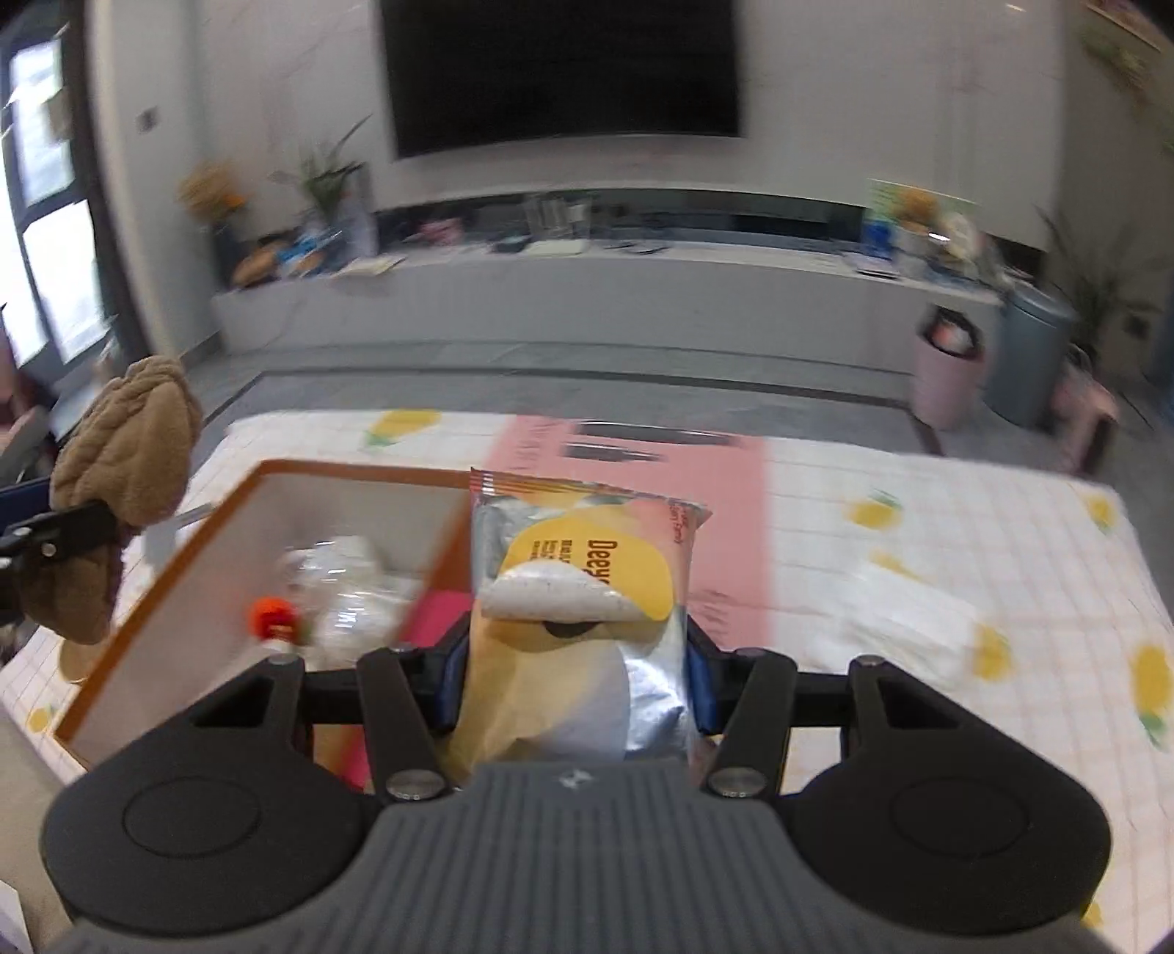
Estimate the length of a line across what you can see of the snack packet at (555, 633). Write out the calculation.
Real size ~ 4.5 cm
Edges: (472, 625), (685, 646)
Apparent size = sqrt((685 - 472)**2 + (646 - 625)**2) = 214 px
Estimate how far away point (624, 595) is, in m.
0.122
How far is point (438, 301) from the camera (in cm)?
179.7
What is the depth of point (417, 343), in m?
1.919
